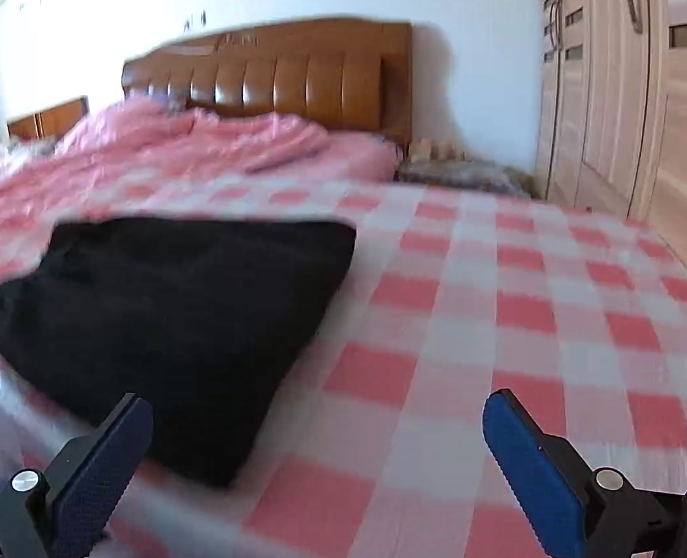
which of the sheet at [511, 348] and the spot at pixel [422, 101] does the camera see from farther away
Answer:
The spot at pixel [422, 101].
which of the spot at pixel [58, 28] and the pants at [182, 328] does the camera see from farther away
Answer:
The spot at pixel [58, 28].
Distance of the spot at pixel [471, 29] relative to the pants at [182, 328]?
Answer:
182cm.
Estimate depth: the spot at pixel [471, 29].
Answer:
147cm.
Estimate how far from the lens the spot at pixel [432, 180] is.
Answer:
149cm.
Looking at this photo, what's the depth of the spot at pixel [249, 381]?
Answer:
21cm.
